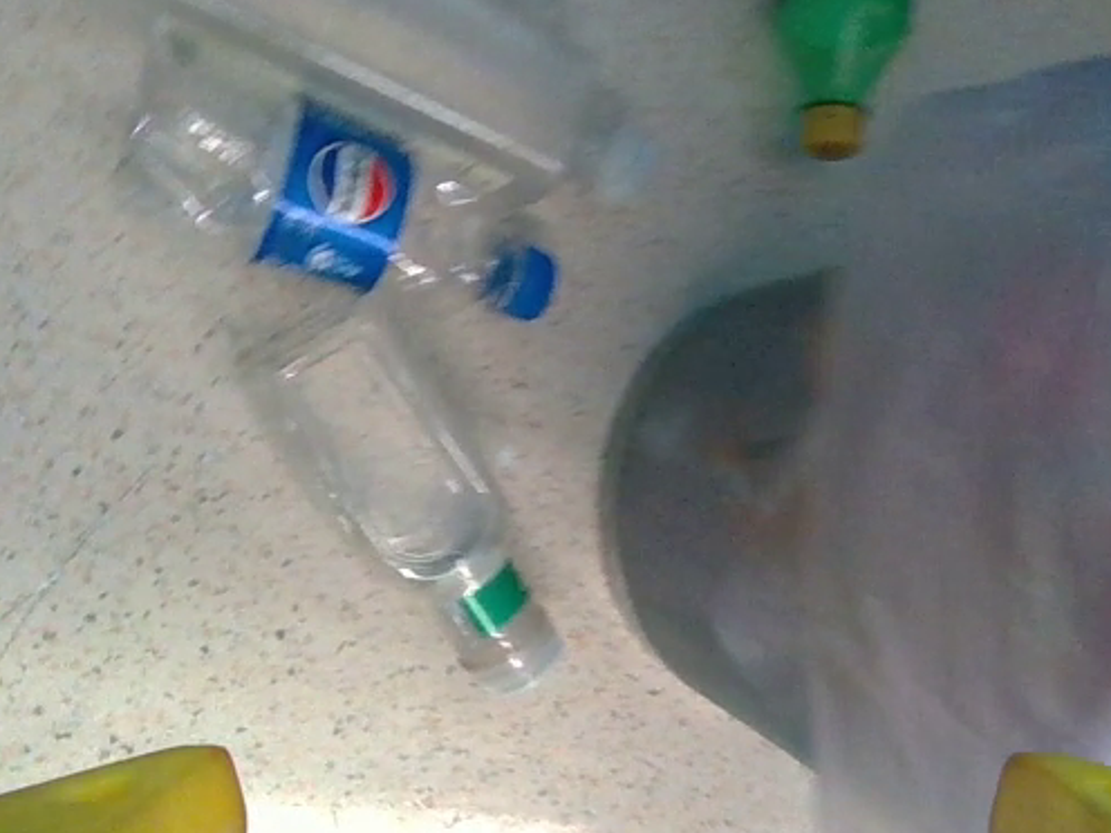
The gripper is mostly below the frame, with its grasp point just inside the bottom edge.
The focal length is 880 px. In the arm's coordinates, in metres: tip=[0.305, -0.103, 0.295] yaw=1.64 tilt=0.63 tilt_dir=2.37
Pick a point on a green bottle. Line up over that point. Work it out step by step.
Green bottle: at (843, 14)
Going straight down, the gripper lands at: (275, 524)
Error right in the picture: about 0.235 m
Error up in the picture: about 0.219 m
Picture right, in the arm's axes = (cos(yaw), sin(yaw)) = (cos(1.64), sin(1.64)) = (-0.069, 0.998)
Picture up, in the arm's axes = (-sin(yaw), cos(yaw)) = (-0.998, -0.069)
Move = error right * picture right + error up * picture up = 0.235 * (-0.069, 0.998) + 0.219 * (-0.998, -0.069) = (-0.235, 0.219) m
Target = tip + move = (0.305, -0.103) + (-0.235, 0.219) = (0.070, 0.116) m
Distance to move = sqrt((-0.235)^2 + 0.219^2) = 0.321 m
Lined up before the move (within 0.02 m)? 0.321 >= 0.02, so no
